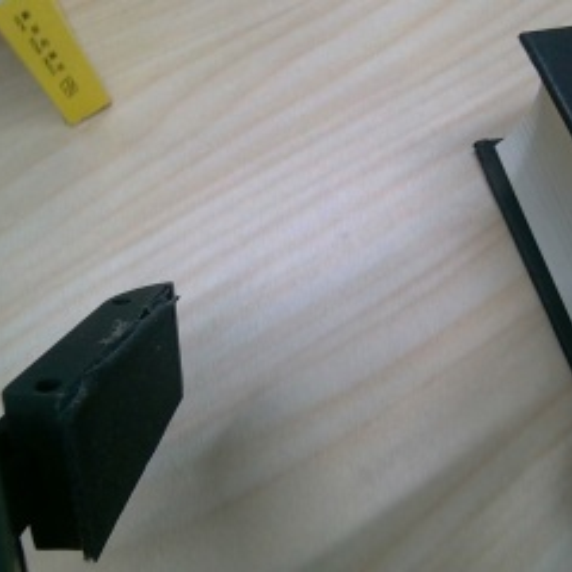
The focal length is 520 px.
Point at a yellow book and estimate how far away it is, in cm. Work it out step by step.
Location: (32, 25)
Endpoints: (27, 65), (69, 34)
Apparent size = √((69 − 27)² + (65 − 34)²) = 52 px
Actual size ≈ 1.3 cm
Distance = focal length × actual size ÷ apparent size = 520 × 1.3 ÷ 52 = 13.0 cm
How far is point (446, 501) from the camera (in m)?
0.111
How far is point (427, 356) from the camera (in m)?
0.125
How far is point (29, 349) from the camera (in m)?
0.124
